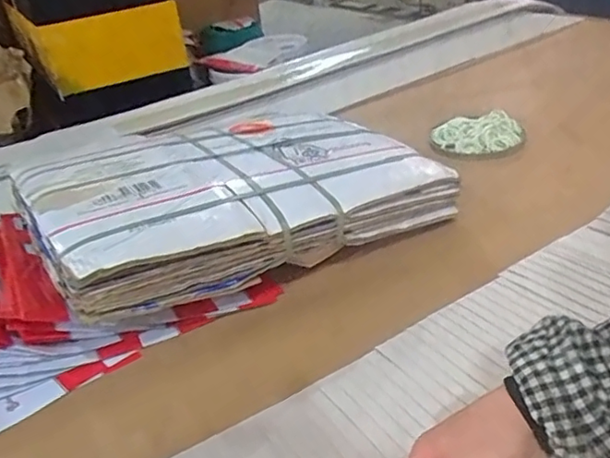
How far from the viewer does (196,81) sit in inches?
78.57

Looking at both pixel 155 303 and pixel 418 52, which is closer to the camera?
pixel 155 303

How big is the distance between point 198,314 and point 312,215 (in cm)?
17.0

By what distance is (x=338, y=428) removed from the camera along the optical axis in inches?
20.00

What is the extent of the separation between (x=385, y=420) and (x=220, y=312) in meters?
0.239

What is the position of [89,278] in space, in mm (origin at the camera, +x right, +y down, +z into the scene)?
(-196, 45, 534)

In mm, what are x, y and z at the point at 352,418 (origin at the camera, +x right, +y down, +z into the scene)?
(43, 171, 522)

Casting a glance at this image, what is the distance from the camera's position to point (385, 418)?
51.7 cm

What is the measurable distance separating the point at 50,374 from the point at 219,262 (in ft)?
0.681

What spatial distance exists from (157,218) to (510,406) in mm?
396

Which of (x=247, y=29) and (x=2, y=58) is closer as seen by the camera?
(x=2, y=58)

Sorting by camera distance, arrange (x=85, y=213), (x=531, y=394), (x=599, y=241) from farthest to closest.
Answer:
1. (x=599, y=241)
2. (x=85, y=213)
3. (x=531, y=394)

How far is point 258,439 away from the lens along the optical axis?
1.645 ft

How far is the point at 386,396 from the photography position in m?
0.539

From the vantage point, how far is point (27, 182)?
2.379ft

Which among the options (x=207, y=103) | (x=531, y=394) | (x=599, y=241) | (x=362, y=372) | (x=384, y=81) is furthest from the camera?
(x=384, y=81)

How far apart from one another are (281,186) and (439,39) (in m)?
0.981

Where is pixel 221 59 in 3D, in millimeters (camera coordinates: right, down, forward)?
(-299, -610, 2098)

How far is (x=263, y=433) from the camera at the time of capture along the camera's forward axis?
508 millimetres

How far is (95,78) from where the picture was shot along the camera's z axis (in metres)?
1.852

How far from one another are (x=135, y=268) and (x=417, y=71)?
1044 mm

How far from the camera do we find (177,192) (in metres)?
0.674
